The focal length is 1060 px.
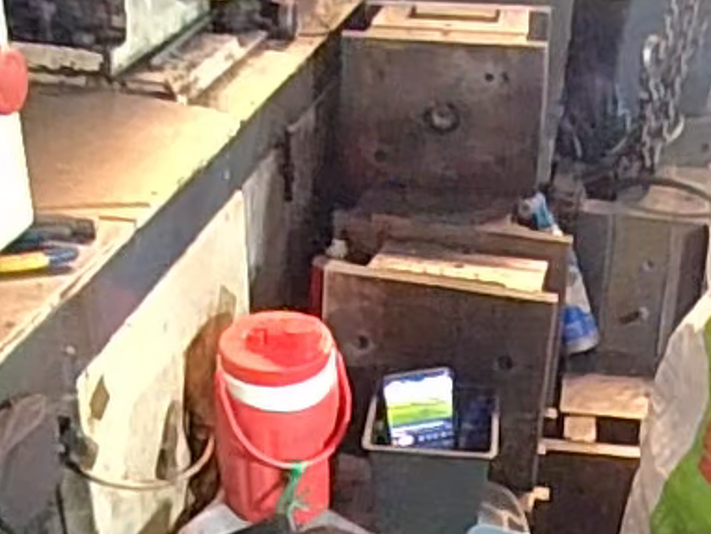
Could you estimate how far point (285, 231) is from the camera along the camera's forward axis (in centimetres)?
135.6

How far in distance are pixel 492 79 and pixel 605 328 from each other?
43.8 centimetres

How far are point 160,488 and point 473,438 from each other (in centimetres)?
32.0

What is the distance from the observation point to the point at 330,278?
112.3 cm

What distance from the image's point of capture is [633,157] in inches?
61.65

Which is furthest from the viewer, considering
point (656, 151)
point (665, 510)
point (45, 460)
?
point (656, 151)

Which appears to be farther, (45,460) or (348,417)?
(348,417)

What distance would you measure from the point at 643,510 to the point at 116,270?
555mm

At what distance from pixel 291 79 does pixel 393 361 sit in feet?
1.318

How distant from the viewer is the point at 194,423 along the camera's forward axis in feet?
3.637

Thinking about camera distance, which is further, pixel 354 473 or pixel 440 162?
pixel 440 162

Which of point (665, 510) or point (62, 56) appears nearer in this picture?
point (665, 510)

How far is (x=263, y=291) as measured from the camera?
1298mm

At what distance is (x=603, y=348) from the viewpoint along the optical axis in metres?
1.546

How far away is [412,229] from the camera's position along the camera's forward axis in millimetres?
1301

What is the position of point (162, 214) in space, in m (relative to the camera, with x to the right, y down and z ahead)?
(-0.170, -0.046, 0.967)

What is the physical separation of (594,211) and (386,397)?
0.596m

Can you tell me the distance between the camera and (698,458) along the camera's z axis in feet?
3.011

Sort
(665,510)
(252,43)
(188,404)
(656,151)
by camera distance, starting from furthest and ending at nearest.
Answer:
1. (656,151)
2. (252,43)
3. (188,404)
4. (665,510)

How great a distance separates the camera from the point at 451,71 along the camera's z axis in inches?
52.60

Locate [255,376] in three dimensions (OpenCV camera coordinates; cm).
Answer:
(-9.4, 10.5, 101.6)

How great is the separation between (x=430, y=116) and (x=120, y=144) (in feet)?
1.467

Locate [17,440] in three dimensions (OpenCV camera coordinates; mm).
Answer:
(-223, 116, 721)
